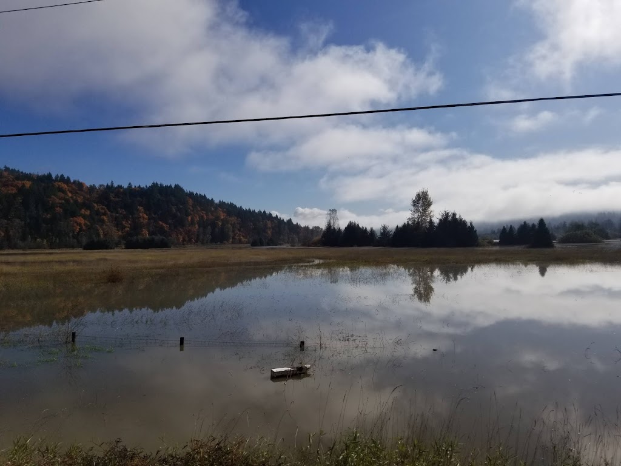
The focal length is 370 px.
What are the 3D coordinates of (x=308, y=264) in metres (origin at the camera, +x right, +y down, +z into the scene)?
(-0.28, 4.19, 49.97)

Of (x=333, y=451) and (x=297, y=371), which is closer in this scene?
(x=333, y=451)

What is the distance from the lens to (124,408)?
26.5 ft

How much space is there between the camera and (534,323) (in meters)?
15.6

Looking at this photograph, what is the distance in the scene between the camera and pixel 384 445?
244 inches

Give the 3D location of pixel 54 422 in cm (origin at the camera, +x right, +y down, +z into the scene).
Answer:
(-507, 376, 738)

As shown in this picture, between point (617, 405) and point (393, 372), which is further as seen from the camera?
point (393, 372)

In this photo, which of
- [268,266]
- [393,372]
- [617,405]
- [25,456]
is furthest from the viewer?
[268,266]

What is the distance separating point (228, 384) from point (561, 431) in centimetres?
719

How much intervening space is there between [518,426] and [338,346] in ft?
20.4

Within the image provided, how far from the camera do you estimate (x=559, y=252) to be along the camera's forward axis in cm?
6088

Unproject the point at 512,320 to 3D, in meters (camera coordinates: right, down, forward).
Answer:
(8.77, 3.80, 16.16)

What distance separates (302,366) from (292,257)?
172ft

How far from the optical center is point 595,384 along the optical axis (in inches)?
356

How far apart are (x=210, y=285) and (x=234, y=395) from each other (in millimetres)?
20683

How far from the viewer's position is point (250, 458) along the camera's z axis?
17.5 feet

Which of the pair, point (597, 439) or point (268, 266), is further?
point (268, 266)

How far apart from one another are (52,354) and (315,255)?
57.8 metres

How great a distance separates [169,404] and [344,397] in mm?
3923

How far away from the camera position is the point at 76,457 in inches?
213

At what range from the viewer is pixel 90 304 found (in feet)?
68.1

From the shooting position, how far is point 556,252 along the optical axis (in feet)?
196

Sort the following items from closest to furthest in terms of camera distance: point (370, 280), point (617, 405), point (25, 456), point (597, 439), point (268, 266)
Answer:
point (25, 456), point (597, 439), point (617, 405), point (370, 280), point (268, 266)
